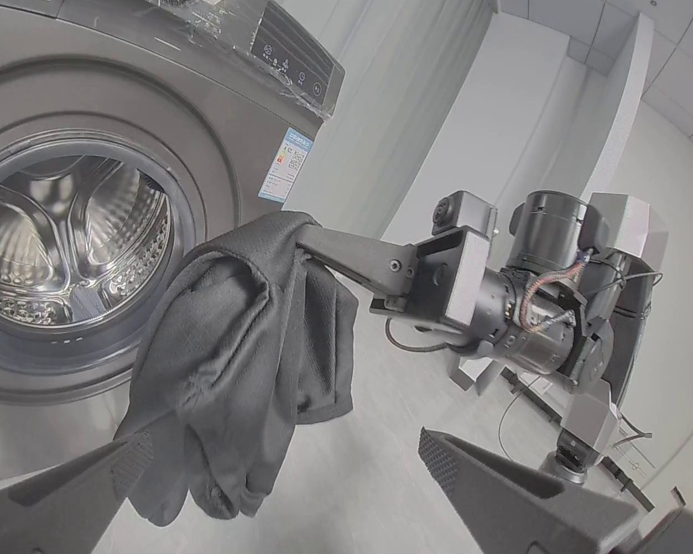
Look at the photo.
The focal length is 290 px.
<question>So how far away from us is the garment at (235, 353) in this picture (centimeters)? Spell it out.</question>
<answer>Twelve centimetres</answer>
<question>Checking: how far is the spot at (98, 111) from my camera right now (centimeters)? Spell it out.</question>
<answer>Eighteen centimetres</answer>
<question>How far away does the spot at (67, 100) sit from the point where this was shot (centimeters)? Spell it out.</question>
<answer>Fifteen centimetres</answer>
